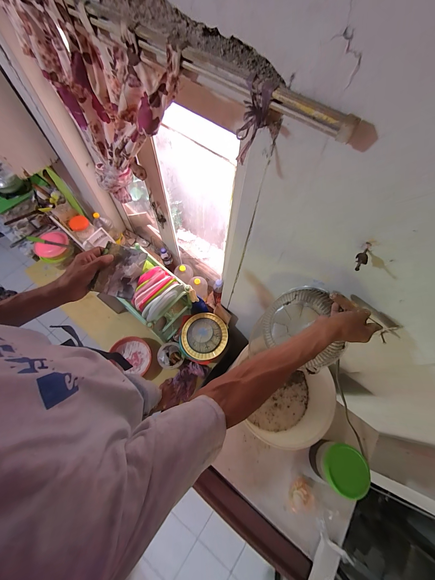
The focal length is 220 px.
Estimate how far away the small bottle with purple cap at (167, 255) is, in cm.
131.8
